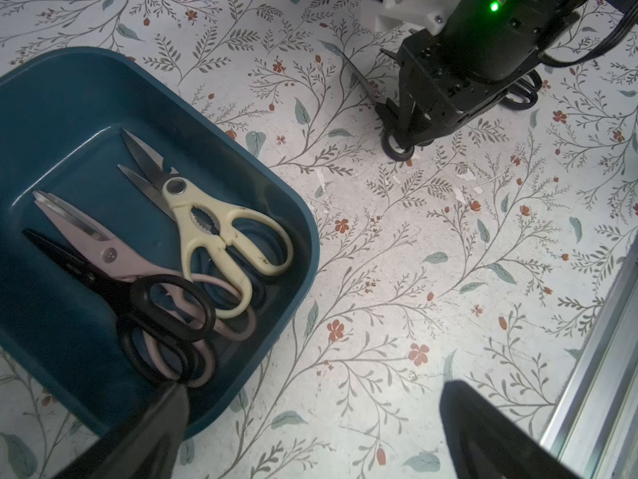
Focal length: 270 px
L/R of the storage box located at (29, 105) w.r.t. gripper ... left
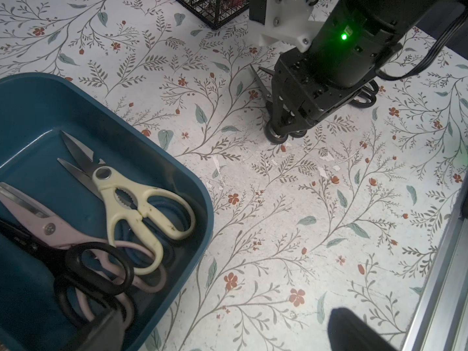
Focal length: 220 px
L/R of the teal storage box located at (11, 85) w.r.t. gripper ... left
